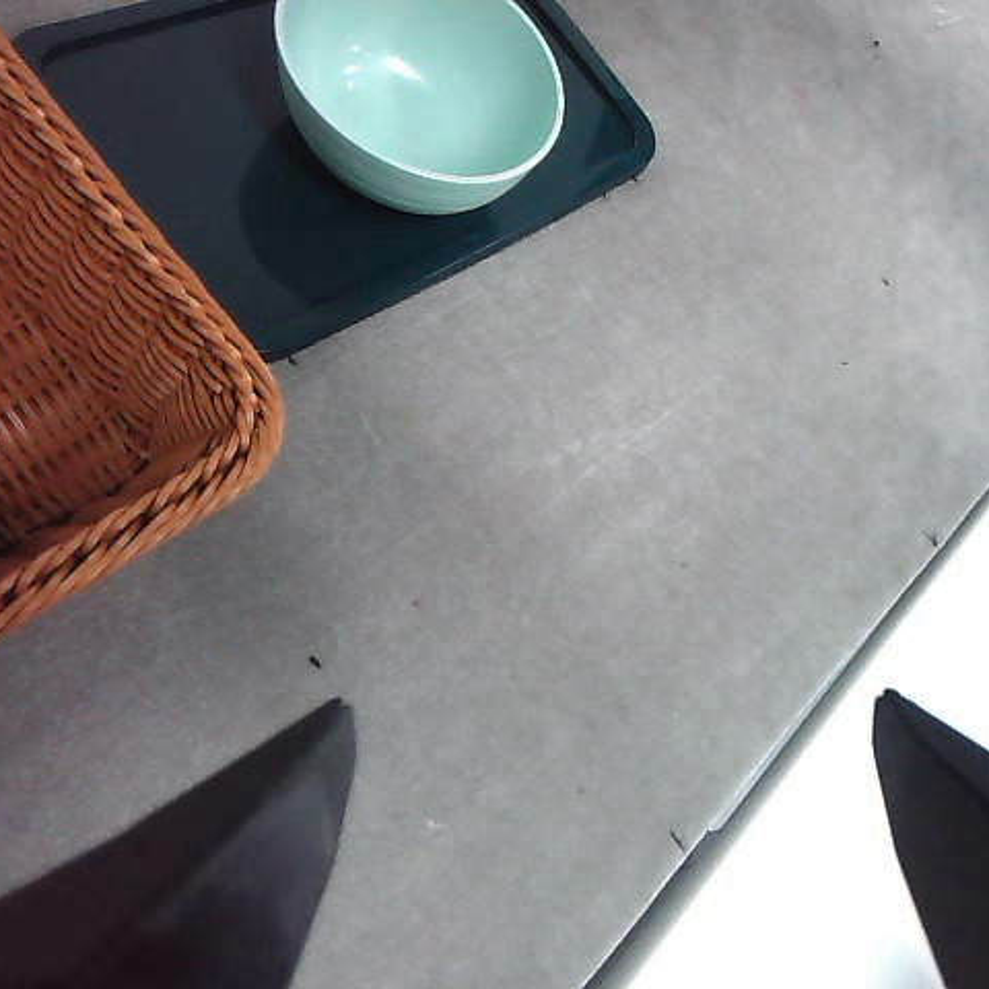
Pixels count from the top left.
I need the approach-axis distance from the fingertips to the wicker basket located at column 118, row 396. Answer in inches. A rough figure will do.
About 9 inches, forward only.

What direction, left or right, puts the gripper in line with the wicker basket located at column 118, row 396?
Confirmed: left.

